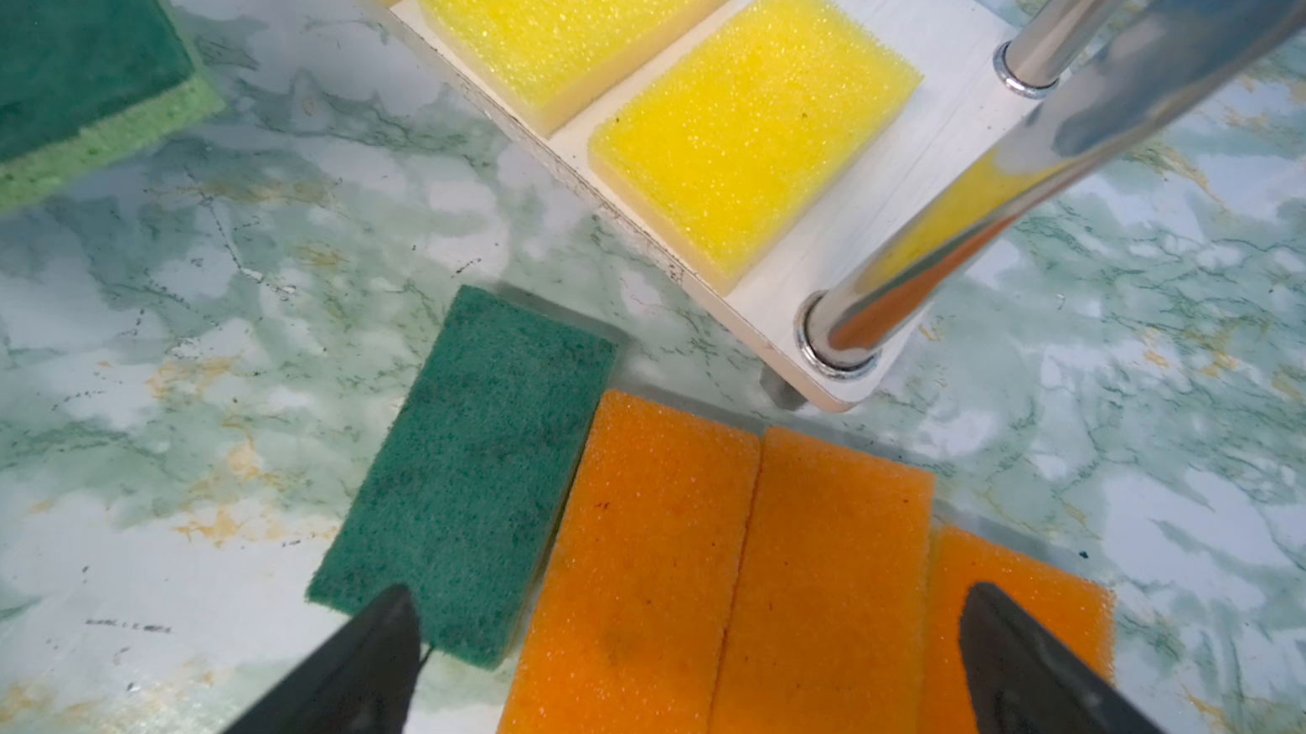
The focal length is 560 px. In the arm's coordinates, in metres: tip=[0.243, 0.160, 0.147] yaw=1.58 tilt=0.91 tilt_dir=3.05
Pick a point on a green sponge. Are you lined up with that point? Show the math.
Green sponge: at (21, 67)
Going straight down, the gripper lands at: (640, 589)
Gap right in the picture ≈ -0.177 m
Gap up in the picture ≈ 0.123 m
Picture right, in the arm's axes = (cos(yaw), sin(yaw)) = (cos(1.58), sin(1.58)) = (-0.009, 1.000)
Picture up, in the arm's axes = (-sin(yaw), cos(yaw)) = (-1.000, -0.009)
Move = gap right · picture right + gap up · picture up = -0.177 · (-0.009, 1.000) + 0.123 · (-1.000, -0.009) = (-0.121, -0.178) m
Target = tip + move = (0.243, 0.160) + (-0.121, -0.178) = (0.122, -0.018) m
Length of the move = √((-0.121)² + (-0.178)²) = 0.215 m
Lined up (within 0.02 m)? 0.215 ≥ 0.02, so no
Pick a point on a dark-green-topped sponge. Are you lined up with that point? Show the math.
Dark-green-topped sponge: at (462, 493)
Going straight down, the gripper lands at: (640, 589)
Gap right in the picture ≈ -0.065 m
Gap up in the picture ≈ 0.030 m
Picture right, in the arm's axes = (cos(yaw), sin(yaw)) = (cos(1.58), sin(1.58)) = (-0.009, 1.000)
Picture up, in the arm's axes = (-sin(yaw), cos(yaw)) = (-1.000, -0.009)
Move = gap right · picture right + gap up · picture up = -0.065 · (-0.009, 1.000) + 0.030 · (-1.000, -0.009) = (-0.029, -0.065) m
Target = tip + move = (0.243, 0.160) + (-0.029, -0.065) = (0.214, 0.095) m
Length of the move = √((-0.029)² + (-0.065)²) = 0.071 m
Lined up (within 0.02 m)? 0.071 ≥ 0.02, so no
